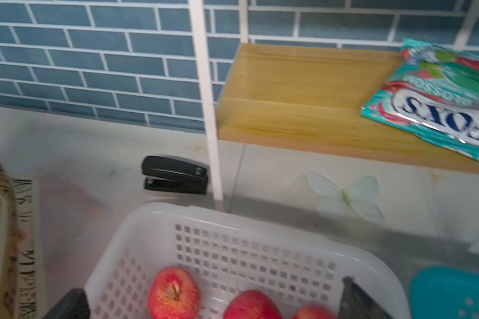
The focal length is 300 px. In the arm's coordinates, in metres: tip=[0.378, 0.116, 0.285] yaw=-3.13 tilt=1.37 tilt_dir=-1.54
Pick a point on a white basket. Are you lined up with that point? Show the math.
White basket: at (238, 254)
Going straight down, the gripper lands: below the image
Error right in the image ≈ 0.021 m
Error up in the image ≈ 0.129 m
Image right, in the arm's axes = (cos(yaw), sin(yaw)) = (cos(-3.13), sin(-3.13)) = (-1.000, -0.012)
Image up, in the arm's axes = (-sin(yaw), cos(yaw)) = (0.012, -1.000)
Move = error right × image right + error up × image up = 0.021 × (-1.000, -0.012) + 0.129 × (0.012, -1.000) = (-0.019, -0.129) m
Target = tip + move = (0.378, 0.116) + (-0.019, -0.129) = (0.359, -0.013) m
Distance to move = √((-0.019)² + (-0.129)²) = 0.130 m
Lined up (within 0.02 m)? 0.130 ≥ 0.02, so no
